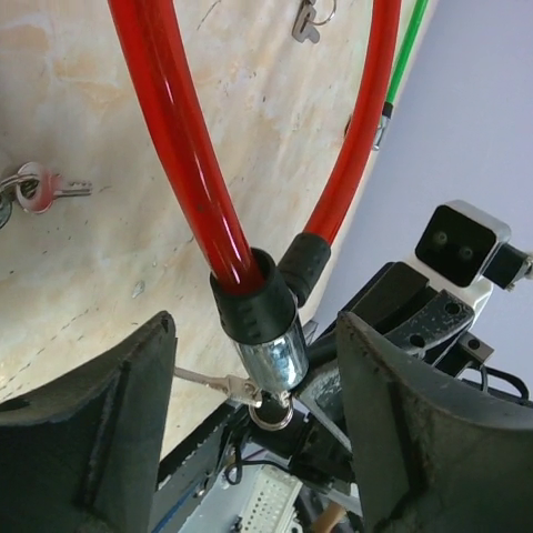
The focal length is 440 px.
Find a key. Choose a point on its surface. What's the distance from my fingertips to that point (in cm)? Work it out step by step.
Where the fingertips would meet: at (257, 323), depth ≈ 14.9 cm
Key: at (44, 185), depth ≈ 12.6 cm
Forward = object depth - fingertip depth = 12.6 - 14.9 = -2.3 cm
Right of the fingertips ≈ -6.2 cm
Down from the fingertips ≈ -4.3 cm
Total distance = sqrt(forward^2 + right^2 + down^2) = sqrt((-2.3)^2 + (-6.2)^2 + (-4.3)^2) = 7.9 cm
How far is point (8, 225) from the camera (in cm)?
12.3
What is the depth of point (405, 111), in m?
0.731
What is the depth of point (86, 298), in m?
0.169
